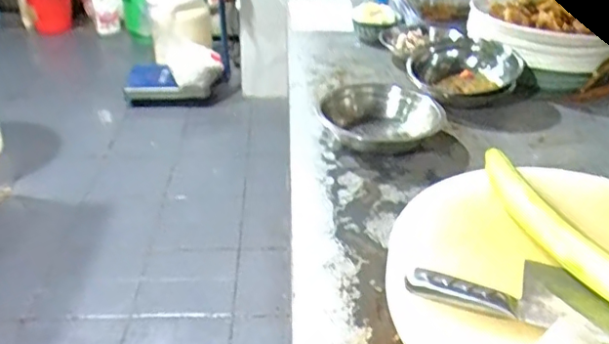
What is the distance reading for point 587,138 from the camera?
0.94m

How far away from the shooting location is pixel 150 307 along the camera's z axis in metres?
1.74

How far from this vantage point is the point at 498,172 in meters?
0.71

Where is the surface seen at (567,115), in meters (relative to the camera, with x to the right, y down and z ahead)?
(0.453, -0.097, 0.984)

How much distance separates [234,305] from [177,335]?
20.5 cm

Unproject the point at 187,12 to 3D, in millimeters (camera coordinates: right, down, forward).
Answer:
(-485, -663, 2378)

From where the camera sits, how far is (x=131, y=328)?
1571mm

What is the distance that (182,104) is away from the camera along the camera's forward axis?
2.40 metres

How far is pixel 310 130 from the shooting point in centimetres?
94.3

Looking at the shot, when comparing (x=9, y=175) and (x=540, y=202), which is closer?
(x=540, y=202)

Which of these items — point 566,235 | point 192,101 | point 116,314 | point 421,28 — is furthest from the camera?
point 192,101

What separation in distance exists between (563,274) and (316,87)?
590 mm

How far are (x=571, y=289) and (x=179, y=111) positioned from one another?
199.4 centimetres

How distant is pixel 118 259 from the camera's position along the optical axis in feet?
5.78

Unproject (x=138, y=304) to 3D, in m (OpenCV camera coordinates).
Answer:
(-0.505, 0.402, 1.737)

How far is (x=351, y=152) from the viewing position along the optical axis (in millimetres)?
890

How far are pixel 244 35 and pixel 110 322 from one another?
1.38 m

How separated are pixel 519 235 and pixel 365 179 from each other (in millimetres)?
248

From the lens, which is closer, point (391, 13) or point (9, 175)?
point (391, 13)

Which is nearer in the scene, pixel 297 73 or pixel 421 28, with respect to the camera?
pixel 297 73

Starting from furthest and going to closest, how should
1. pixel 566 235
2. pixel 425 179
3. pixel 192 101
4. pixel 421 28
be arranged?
pixel 192 101 → pixel 421 28 → pixel 425 179 → pixel 566 235

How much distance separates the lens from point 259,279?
174.9 cm

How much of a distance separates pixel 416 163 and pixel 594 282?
0.35 meters
